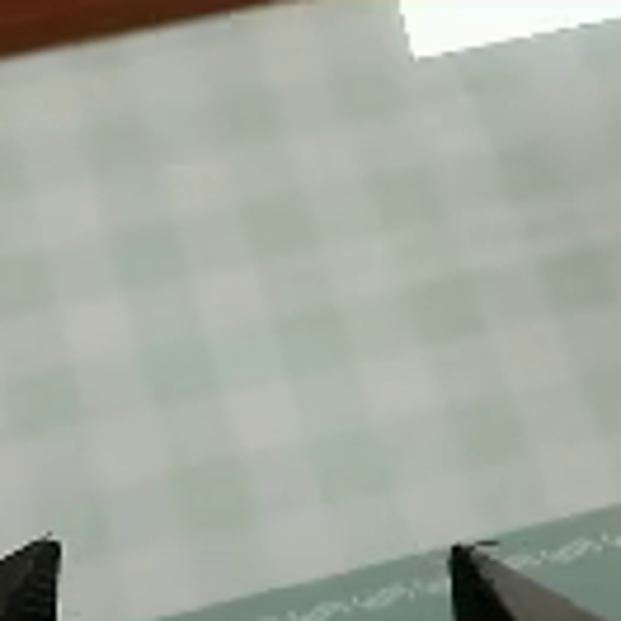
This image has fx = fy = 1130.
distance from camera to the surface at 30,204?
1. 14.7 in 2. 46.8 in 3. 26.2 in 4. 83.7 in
3. 26.2 in
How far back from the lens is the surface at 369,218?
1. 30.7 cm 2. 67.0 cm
2. 67.0 cm
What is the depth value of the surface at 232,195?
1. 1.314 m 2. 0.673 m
2. 0.673 m
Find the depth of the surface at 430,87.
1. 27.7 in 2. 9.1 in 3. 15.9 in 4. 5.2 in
1. 27.7 in
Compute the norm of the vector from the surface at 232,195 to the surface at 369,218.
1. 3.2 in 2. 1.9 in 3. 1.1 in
1. 3.2 in
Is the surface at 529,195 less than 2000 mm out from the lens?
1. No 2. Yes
2. Yes
